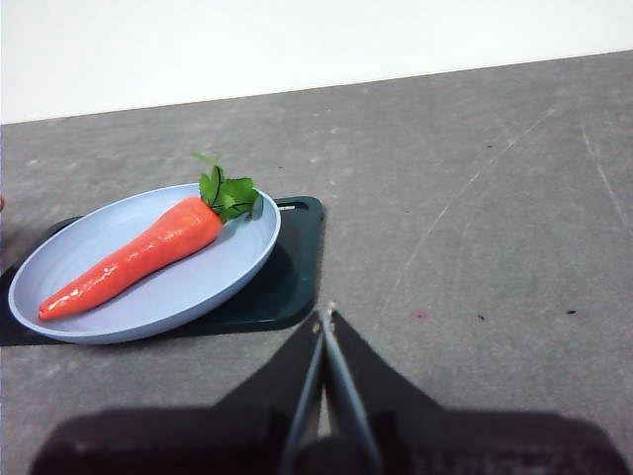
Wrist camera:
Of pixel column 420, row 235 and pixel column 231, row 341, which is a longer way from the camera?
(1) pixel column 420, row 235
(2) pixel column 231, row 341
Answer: (1) pixel column 420, row 235
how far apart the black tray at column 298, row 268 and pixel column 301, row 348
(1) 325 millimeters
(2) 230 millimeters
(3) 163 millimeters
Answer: (2) 230 millimeters
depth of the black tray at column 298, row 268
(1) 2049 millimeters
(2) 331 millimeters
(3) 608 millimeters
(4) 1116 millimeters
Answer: (2) 331 millimeters
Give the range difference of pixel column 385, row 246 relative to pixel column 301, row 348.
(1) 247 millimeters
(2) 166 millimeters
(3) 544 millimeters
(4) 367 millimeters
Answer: (1) 247 millimeters
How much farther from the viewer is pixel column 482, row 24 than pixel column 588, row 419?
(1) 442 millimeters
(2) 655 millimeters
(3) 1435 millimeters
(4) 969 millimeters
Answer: (1) 442 millimeters
